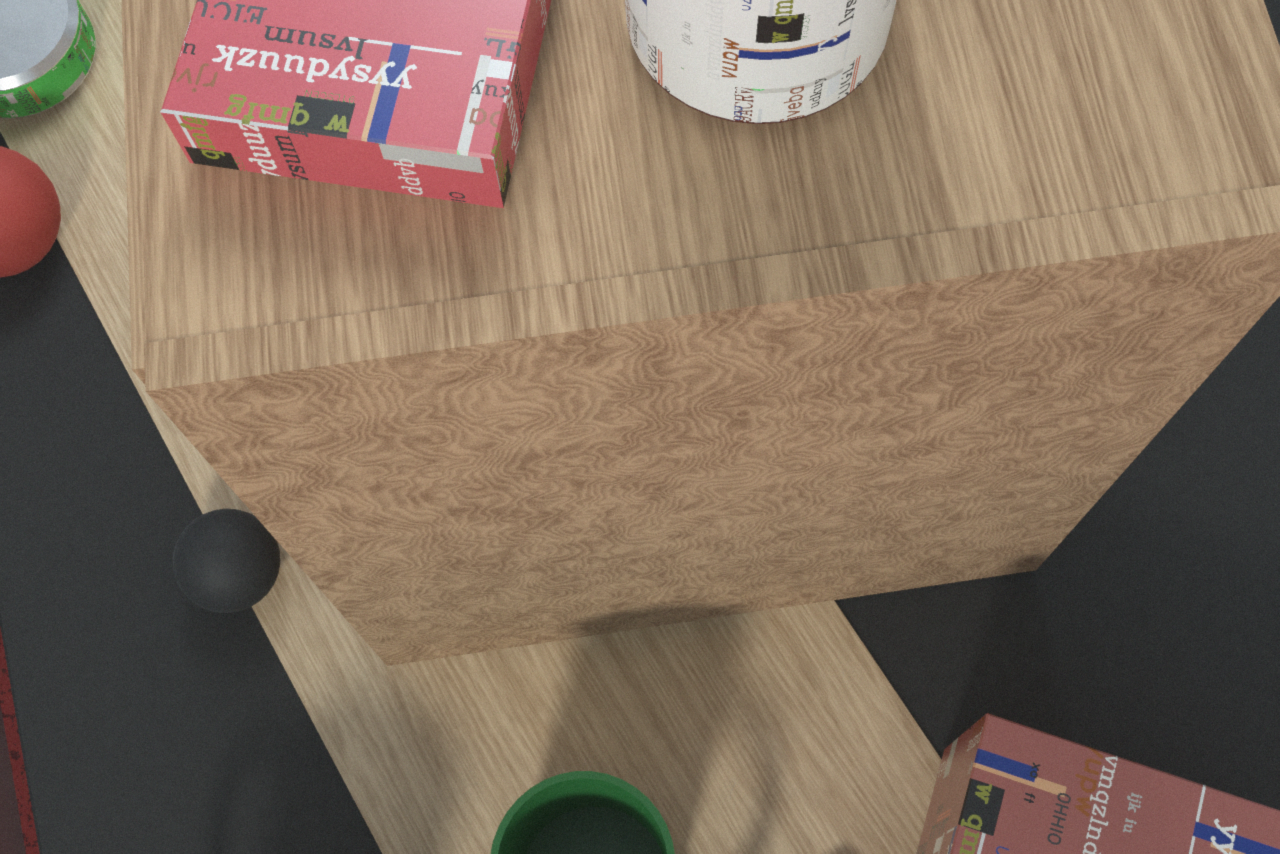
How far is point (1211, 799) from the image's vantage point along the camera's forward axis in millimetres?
591

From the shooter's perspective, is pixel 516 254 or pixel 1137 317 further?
pixel 1137 317

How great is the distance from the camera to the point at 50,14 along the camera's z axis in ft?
2.657

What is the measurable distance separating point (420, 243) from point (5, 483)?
17.66 inches

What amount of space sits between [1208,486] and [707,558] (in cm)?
28.5

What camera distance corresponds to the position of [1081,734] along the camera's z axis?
702 mm

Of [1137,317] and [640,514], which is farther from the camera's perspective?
[640,514]

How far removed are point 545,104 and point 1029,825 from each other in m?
0.351

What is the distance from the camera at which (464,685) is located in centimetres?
71.4

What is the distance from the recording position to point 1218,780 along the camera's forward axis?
694mm

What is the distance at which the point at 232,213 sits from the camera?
15.90 inches

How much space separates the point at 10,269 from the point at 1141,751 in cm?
60.7

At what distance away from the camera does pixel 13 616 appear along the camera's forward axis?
73.1cm

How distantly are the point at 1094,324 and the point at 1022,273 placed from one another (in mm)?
53

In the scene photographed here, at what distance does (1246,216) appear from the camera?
39.8 centimetres

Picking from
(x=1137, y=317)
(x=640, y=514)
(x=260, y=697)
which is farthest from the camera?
(x=260, y=697)

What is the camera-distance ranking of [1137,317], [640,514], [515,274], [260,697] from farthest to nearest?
1. [260,697]
2. [640,514]
3. [1137,317]
4. [515,274]

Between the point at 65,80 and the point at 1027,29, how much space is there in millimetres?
586

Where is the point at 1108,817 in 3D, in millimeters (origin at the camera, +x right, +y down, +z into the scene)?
(185, 154, 589)

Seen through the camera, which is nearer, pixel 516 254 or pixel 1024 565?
pixel 516 254

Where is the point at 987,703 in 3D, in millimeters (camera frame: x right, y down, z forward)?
(165, 131, 708)

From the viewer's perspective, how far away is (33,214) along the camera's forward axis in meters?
0.755

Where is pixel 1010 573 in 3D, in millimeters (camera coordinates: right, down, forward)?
(180, 71, 727)
